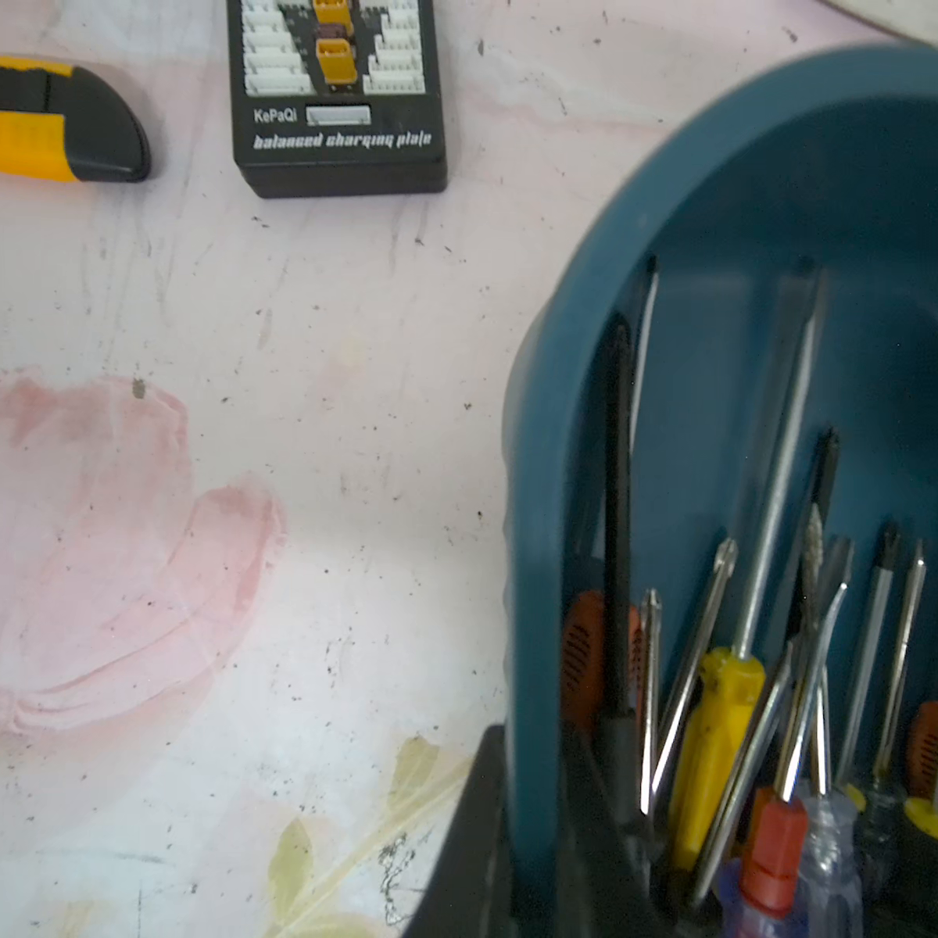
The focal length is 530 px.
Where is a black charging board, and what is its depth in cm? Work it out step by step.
Position in the image: (324, 138)
Edges: (232, 99), (440, 92)
Apparent size = √((440 - 232)² + (99 - 92)²) = 208 px
Real size ≈ 6.8 cm
Depth = focal length × real size / apparent size = 530 × 6.8 / 208 = 17.3 cm
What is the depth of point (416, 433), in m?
0.18
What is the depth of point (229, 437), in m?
0.18
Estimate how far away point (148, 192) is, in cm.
18.5
